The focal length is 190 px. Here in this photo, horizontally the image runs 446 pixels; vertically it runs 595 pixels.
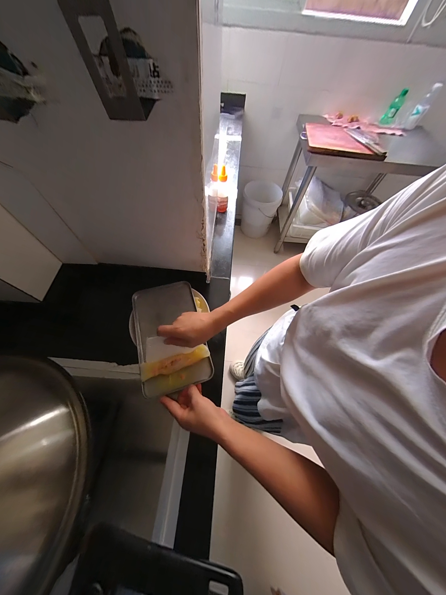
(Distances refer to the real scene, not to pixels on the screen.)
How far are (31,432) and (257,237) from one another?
1.78 m

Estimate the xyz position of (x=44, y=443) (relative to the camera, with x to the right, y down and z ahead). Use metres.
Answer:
(-0.259, 0.211, 0.272)

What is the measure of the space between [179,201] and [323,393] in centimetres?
37.3

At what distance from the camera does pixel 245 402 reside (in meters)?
0.60

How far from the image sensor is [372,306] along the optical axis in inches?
7.32

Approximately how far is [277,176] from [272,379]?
1645 millimetres

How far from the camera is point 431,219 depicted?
16.3 cm

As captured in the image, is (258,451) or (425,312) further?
(258,451)

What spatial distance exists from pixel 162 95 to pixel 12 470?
0.49 metres

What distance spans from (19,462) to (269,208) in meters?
1.74

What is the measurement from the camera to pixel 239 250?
1730 mm

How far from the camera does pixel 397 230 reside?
7.26 inches

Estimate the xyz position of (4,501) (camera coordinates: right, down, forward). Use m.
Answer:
(-0.265, 0.246, 0.227)

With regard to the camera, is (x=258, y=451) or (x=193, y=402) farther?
(x=193, y=402)

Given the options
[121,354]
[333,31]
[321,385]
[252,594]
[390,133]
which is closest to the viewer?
[321,385]

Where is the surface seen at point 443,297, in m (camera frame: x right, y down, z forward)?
(0.169, 0.000, 0.145)

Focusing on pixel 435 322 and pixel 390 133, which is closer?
pixel 435 322

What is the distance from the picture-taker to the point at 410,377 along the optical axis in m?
0.15

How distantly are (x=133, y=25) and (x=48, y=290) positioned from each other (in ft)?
1.67

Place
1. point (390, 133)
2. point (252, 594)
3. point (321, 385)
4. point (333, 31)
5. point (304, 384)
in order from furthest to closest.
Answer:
point (390, 133), point (333, 31), point (252, 594), point (304, 384), point (321, 385)

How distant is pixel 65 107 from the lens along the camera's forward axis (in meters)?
0.23

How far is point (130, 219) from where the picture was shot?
1.265 feet

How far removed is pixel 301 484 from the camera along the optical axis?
0.26m
